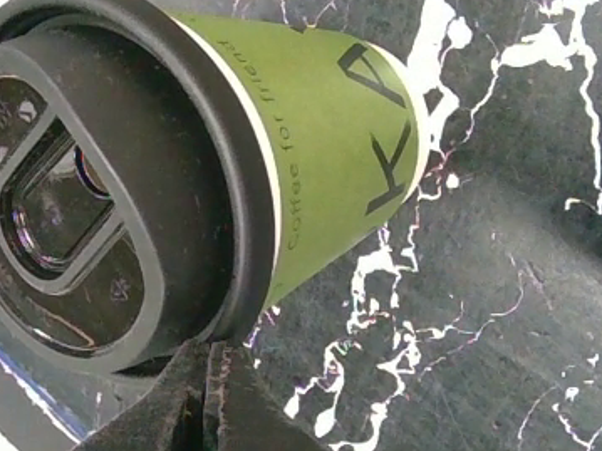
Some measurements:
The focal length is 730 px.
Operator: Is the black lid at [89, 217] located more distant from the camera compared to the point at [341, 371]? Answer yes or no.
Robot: no
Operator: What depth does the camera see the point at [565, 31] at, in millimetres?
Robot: 202mm
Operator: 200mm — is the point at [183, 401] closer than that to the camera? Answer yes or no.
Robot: yes
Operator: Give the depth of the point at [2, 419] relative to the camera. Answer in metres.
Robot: 0.431m
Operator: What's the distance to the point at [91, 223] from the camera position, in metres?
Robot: 0.145m
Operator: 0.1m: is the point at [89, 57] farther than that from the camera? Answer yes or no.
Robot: yes
